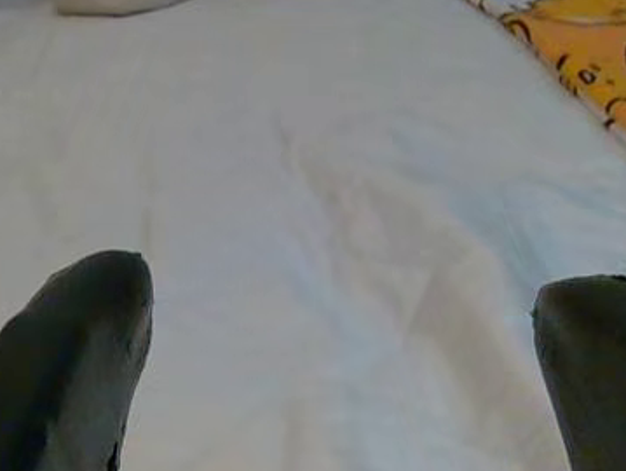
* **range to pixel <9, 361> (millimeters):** 70
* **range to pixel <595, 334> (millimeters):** 87
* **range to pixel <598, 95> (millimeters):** 588
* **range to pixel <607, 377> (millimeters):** 82
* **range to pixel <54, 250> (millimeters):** 483
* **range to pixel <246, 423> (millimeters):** 334
